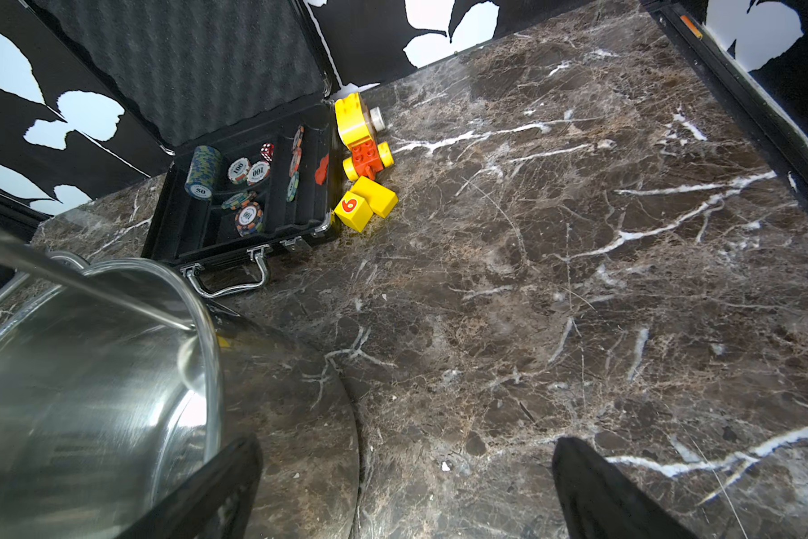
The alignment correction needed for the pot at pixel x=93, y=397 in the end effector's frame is 27.1 cm left and 11.7 cm down.
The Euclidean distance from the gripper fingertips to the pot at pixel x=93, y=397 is 32.1 cm.
